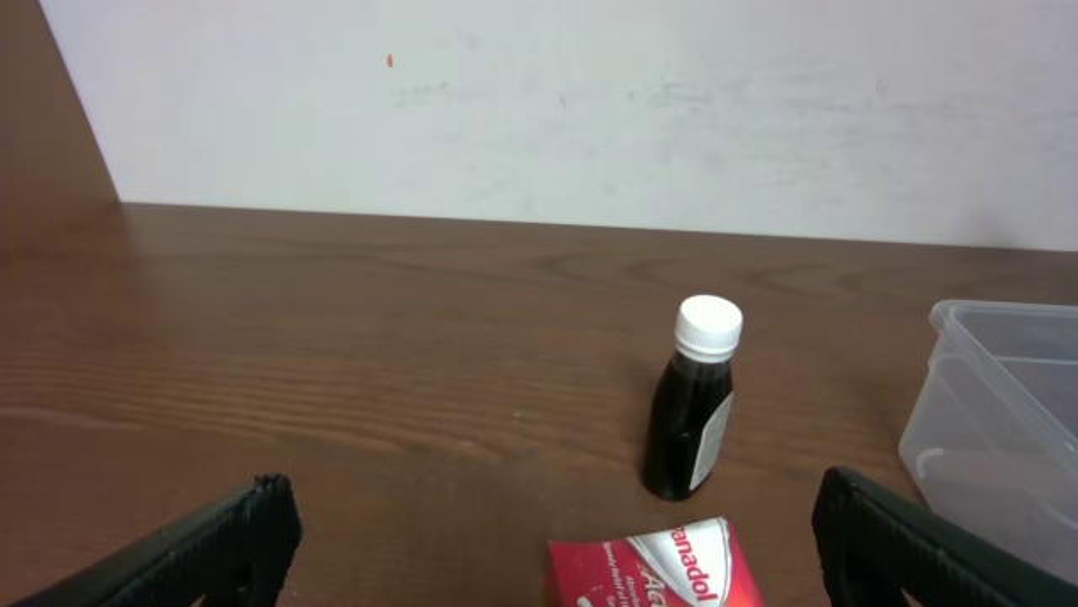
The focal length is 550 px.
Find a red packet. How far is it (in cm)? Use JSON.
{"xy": [671, 567], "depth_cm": 22.9}
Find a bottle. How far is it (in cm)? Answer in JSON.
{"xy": [694, 393], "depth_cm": 26.8}
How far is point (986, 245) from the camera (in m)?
0.574
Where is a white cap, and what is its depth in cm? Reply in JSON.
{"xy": [709, 317], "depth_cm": 25.6}
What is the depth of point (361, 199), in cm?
61.9
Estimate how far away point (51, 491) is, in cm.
29.8
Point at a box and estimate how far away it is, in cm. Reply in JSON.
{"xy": [989, 445], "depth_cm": 23.8}
